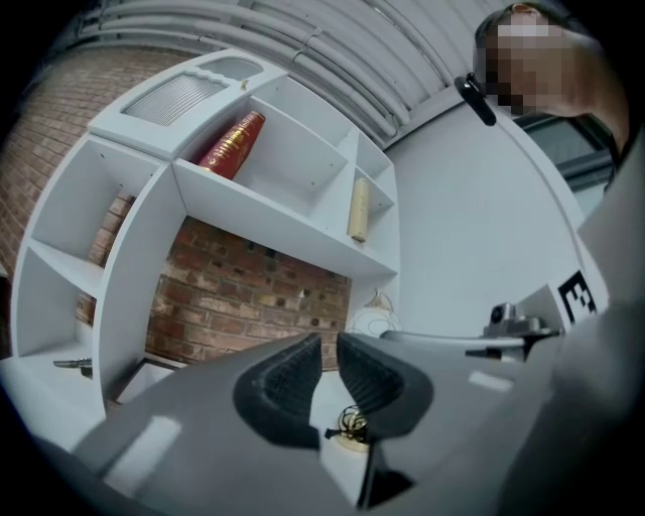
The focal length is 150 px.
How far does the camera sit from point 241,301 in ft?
1.562

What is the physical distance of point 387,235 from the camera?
0.612 metres

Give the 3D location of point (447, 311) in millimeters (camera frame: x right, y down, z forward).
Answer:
(548, 248, 557)

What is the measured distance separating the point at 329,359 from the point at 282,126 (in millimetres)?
933

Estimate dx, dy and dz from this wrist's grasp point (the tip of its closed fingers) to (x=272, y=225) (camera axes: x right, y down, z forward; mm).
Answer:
(-142, -133, 250)

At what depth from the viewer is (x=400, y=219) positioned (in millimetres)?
973

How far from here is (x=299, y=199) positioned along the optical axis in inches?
24.31

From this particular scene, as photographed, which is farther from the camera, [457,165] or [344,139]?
[457,165]

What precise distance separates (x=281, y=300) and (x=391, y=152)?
1.697 m

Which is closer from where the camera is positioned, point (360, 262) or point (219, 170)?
point (219, 170)

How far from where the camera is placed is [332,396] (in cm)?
43.8

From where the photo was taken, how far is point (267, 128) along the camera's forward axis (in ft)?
1.275

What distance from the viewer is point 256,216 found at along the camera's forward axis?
32.9 cm

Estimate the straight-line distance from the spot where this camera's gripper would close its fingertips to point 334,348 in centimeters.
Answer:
65.8

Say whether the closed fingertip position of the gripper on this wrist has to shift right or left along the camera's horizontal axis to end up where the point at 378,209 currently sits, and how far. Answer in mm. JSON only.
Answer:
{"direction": "right", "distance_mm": 240}

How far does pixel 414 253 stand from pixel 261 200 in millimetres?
833

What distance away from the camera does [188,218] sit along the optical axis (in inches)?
16.15

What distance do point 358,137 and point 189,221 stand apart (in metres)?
0.763

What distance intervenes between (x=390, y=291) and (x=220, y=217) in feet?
1.979

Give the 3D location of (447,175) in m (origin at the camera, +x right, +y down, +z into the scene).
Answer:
(0.783, -0.527, 0.756)

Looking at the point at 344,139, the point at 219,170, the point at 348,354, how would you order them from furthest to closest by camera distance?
the point at 344,139 → the point at 219,170 → the point at 348,354

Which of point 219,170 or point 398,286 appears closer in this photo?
point 219,170

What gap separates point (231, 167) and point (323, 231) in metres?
0.292

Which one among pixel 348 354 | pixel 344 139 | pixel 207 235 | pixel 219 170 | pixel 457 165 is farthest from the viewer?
pixel 457 165

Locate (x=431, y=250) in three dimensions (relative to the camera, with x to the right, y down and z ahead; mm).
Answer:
(570, -37, 728)

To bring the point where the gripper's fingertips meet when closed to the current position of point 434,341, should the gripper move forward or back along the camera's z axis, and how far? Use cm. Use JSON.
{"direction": "back", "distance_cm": 4.1}

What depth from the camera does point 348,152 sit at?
1.759 ft
